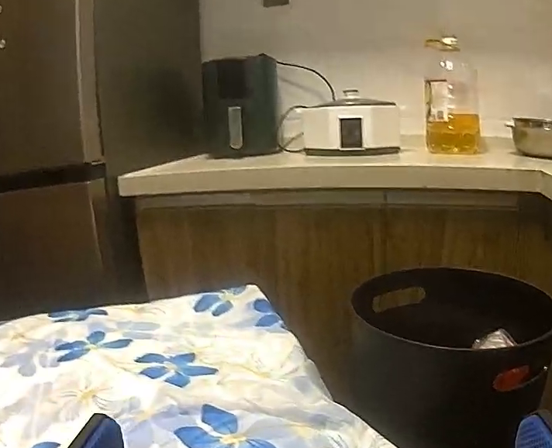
- est. distance point <71, 120> to the round black plastic trash bin at <457, 370>: 0.968 m
- more remote of point <487, 228> and the round black plastic trash bin at <457, 370>: point <487, 228>
- closest between point <316, 115> and point <69, 32>: point <69, 32>
- point <25, 416> range from camera: 0.408 m
